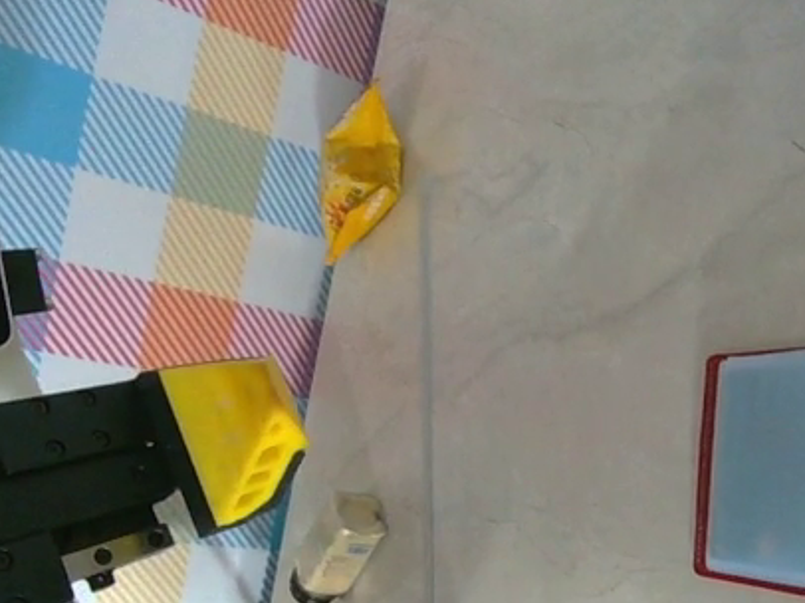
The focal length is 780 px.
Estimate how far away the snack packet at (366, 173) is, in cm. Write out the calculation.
True span: about 6.8 cm
Opposite edges: (322, 173), (399, 173)
Span in the image = 399 - 322 = 77 px
Depth = focal length * true span / span in the image = 780 * 6.8 / 77 = 68.9 cm
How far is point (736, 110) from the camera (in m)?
0.386
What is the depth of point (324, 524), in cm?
61.7
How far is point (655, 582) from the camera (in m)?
0.385
